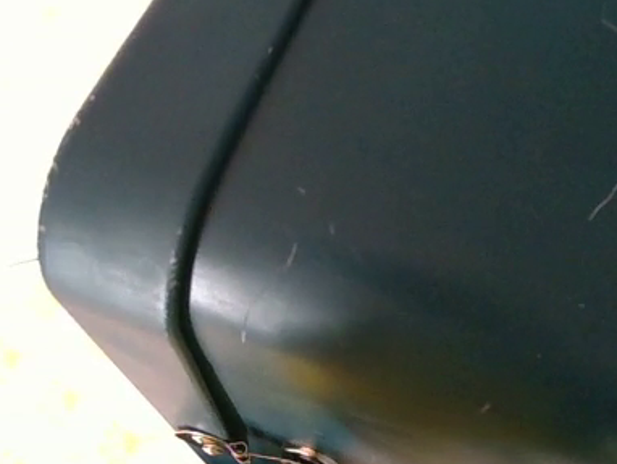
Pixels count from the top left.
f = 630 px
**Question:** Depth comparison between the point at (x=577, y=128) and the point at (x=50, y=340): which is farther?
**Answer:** The farther one is the point at (x=50, y=340).

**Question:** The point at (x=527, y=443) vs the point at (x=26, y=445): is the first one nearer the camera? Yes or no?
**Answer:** yes

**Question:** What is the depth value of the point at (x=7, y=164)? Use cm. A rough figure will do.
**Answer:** 71 centimeters.

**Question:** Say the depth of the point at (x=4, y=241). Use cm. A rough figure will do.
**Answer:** Maybe 82 centimeters.

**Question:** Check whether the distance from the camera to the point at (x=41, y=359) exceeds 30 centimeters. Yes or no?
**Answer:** yes

